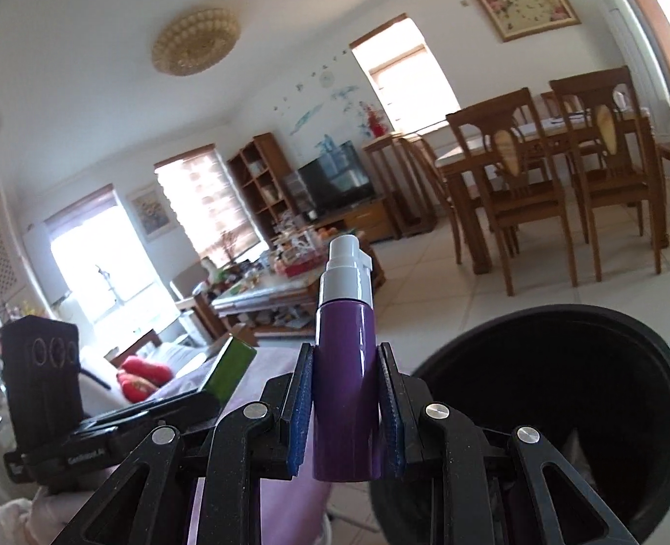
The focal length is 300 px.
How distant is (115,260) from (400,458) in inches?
153.49

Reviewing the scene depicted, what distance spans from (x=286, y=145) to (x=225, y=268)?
6.356 feet

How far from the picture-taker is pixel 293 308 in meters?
2.31

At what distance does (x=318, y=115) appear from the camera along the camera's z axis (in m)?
3.57

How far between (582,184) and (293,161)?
12.327 feet

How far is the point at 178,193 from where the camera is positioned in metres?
3.69

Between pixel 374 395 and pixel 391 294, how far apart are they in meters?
2.13

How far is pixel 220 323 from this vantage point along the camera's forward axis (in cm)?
304.8

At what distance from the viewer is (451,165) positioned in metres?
1.58

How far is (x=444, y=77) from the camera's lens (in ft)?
8.51

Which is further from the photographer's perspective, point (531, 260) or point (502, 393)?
point (531, 260)

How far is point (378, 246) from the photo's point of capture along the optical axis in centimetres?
336.5

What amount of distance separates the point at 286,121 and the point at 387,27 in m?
1.91

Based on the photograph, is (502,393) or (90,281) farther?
(90,281)

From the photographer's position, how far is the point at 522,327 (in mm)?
267

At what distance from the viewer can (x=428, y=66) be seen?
261.7 cm

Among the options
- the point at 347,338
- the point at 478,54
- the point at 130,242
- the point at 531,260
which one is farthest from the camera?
the point at 130,242

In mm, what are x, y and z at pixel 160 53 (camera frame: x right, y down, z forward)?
(-1355, -1708, 1600)

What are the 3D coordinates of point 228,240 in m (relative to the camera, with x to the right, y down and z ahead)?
(-1.477, -0.446, 4.048)

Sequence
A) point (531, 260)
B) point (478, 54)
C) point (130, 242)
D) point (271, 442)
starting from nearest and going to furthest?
point (271, 442)
point (531, 260)
point (478, 54)
point (130, 242)

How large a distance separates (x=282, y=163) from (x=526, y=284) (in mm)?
3592

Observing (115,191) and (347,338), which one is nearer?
(347,338)

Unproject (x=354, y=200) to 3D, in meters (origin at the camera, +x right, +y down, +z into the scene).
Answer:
(0.233, -0.879, 3.624)
